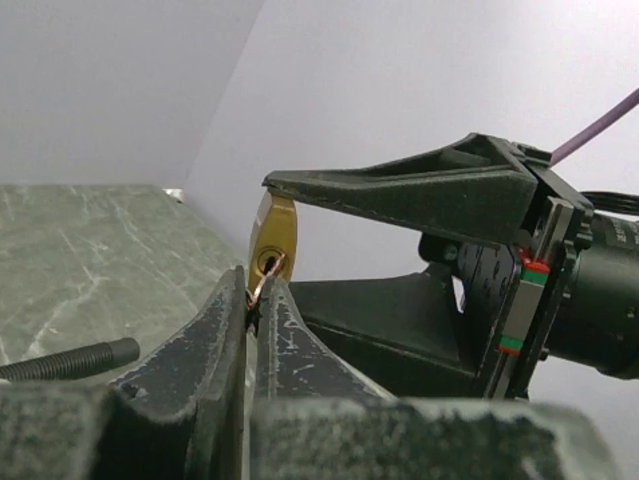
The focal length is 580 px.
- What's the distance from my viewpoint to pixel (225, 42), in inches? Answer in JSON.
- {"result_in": 32.9}
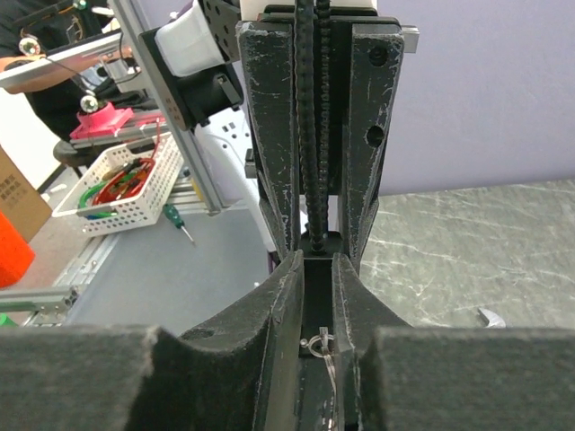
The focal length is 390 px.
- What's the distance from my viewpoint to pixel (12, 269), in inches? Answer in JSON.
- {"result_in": 89.3}
